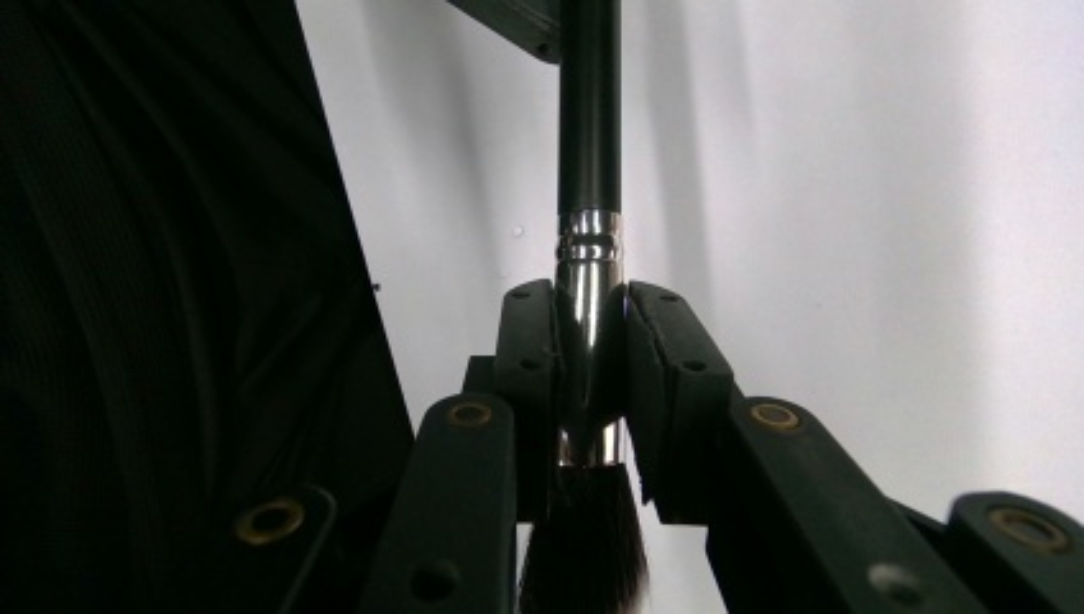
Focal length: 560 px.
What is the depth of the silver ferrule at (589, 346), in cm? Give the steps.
Physical span ≈ 3.8 cm
Edge pixels: (589, 211), (589, 464)
Apparent span = 464 - 211 = 253 px
Depth = focal length · physical span / apparent span = 560 · 3.8 / 253 = 8.4 cm
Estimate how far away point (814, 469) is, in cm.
6.1
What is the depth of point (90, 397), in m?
0.240
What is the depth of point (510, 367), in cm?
7.5
